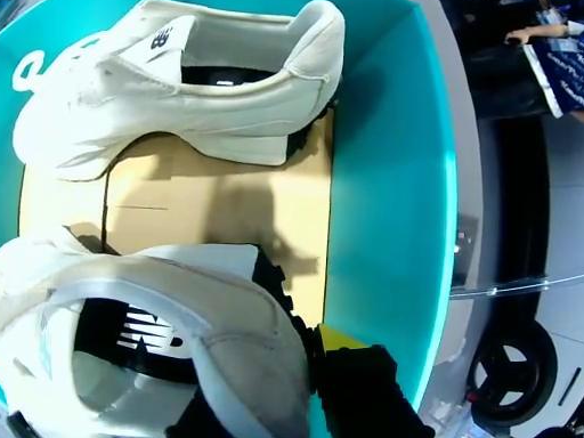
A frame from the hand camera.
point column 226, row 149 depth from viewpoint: 0.18 m.
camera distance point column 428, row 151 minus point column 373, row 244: -0.04 m.
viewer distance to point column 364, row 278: 0.16 m.
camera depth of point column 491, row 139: 1.41 m.
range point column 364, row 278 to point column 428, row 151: 0.09 m.
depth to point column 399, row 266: 0.12 m.
